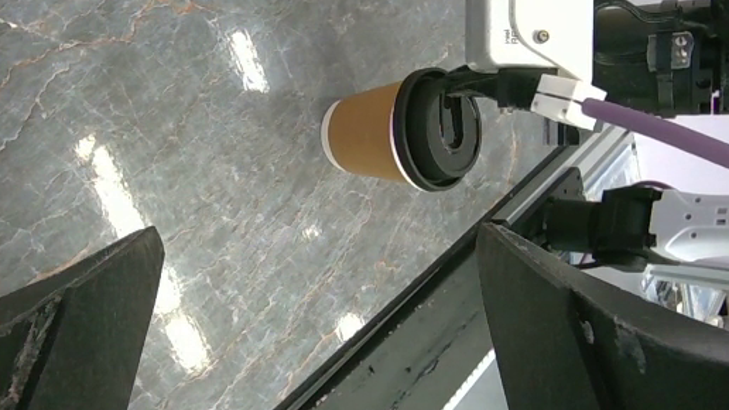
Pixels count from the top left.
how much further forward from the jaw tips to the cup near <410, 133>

about 173 mm

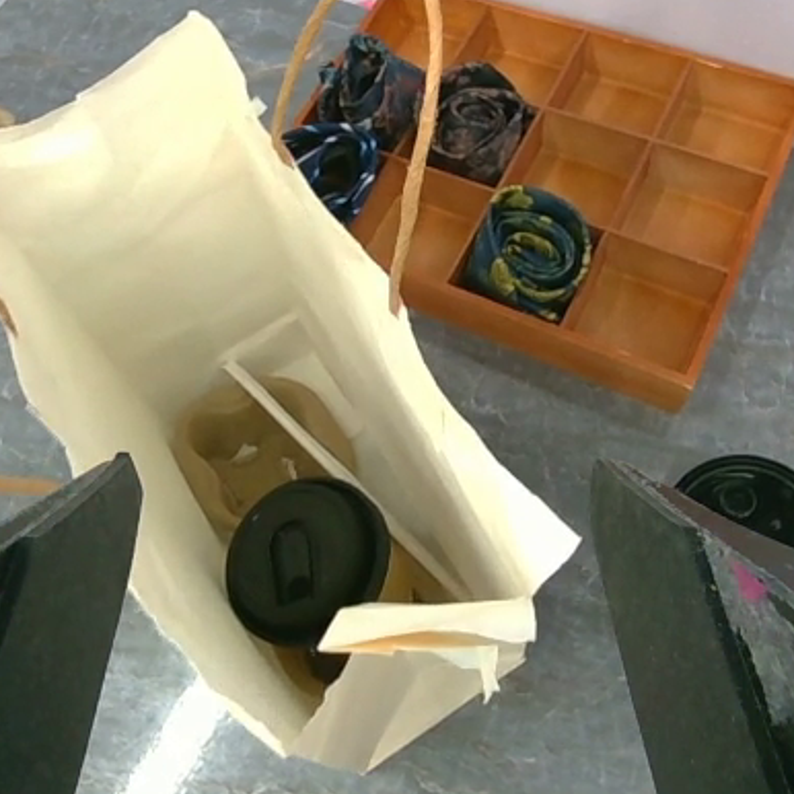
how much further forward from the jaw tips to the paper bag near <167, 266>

about 218 mm

